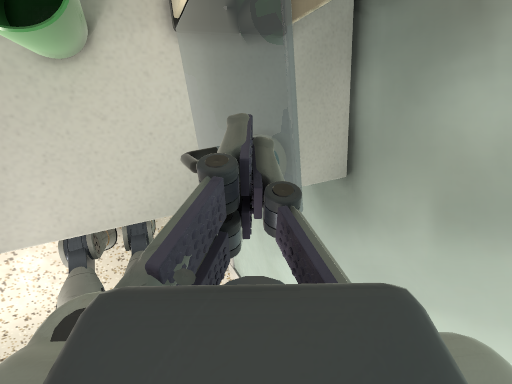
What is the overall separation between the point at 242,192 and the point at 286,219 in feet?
0.081

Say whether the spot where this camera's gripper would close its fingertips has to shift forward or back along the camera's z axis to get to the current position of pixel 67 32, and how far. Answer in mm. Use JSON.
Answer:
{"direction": "forward", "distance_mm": 68}

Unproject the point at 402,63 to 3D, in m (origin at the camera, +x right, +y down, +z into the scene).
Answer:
(0.206, -0.181, 0.353)

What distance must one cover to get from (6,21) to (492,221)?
545mm

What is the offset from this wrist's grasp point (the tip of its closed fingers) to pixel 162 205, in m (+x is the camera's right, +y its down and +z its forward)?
(-0.126, 0.033, 0.212)

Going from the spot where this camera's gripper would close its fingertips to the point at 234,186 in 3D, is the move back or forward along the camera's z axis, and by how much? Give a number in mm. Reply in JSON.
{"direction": "back", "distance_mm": 41}

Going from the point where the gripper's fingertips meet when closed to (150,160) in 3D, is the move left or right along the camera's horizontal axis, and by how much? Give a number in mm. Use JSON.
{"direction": "left", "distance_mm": 134}

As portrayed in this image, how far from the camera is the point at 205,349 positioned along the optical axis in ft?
0.062

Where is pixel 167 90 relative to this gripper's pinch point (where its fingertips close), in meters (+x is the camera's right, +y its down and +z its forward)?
(-0.108, -0.112, 0.179)

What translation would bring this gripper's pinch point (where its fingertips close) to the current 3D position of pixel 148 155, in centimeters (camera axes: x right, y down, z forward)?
(-13.5, -3.3, 18.9)

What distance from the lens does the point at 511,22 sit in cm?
24.9

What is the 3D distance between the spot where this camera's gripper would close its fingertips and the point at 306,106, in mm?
308

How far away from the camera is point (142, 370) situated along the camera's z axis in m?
0.018

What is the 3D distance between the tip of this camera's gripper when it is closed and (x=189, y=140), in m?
0.230

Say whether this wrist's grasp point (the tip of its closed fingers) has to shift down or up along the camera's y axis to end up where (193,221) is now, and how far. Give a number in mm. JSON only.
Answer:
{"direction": "down", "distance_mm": 22}

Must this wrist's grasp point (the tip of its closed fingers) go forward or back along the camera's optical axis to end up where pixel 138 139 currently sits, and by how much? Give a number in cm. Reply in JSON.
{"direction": "forward", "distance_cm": 17.9}

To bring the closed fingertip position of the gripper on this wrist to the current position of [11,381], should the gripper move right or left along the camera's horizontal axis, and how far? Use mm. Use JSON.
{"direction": "left", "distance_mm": 31}

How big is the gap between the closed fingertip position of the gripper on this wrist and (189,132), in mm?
230

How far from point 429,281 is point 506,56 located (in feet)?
0.986

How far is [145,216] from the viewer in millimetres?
338
